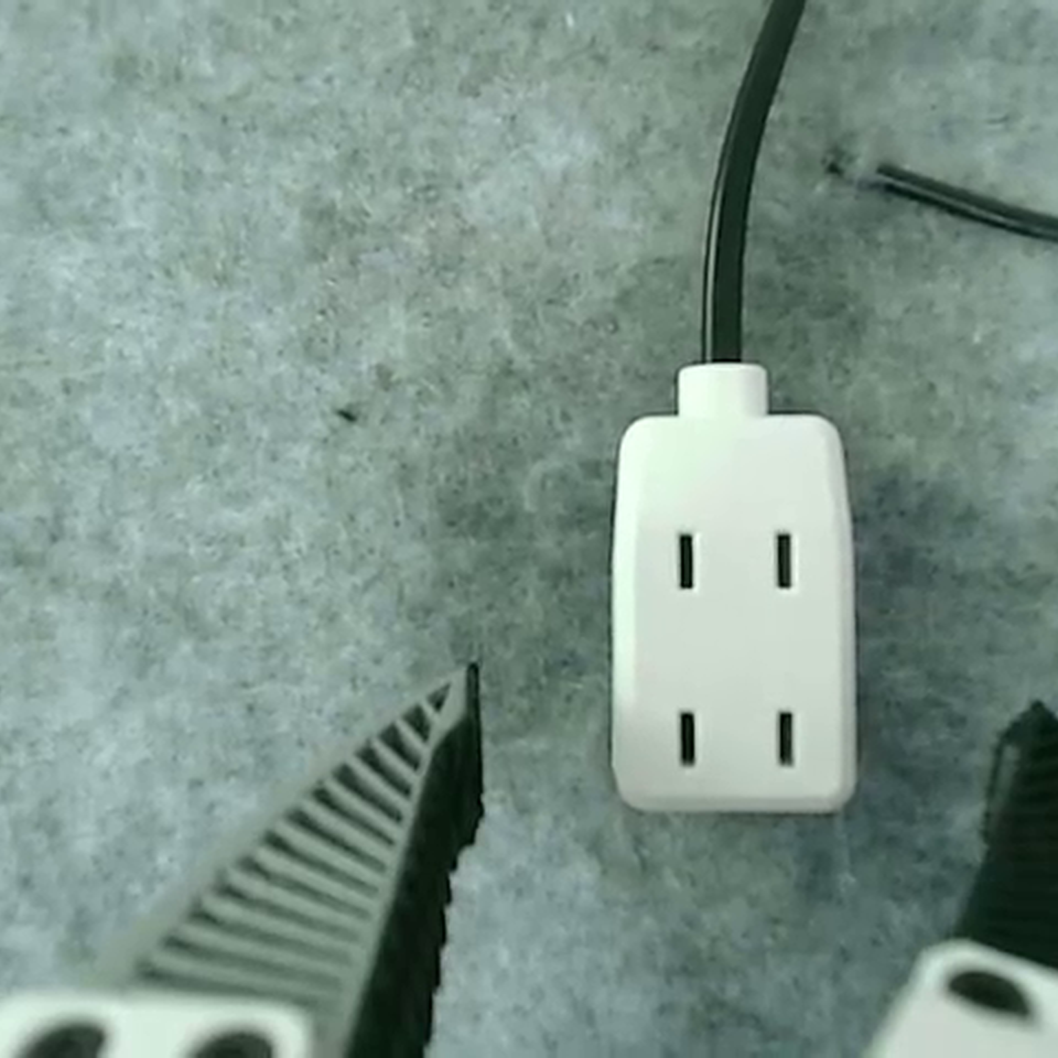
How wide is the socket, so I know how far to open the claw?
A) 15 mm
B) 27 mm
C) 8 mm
B)
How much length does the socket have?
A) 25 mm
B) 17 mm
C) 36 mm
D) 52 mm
D)
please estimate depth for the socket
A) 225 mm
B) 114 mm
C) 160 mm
B)
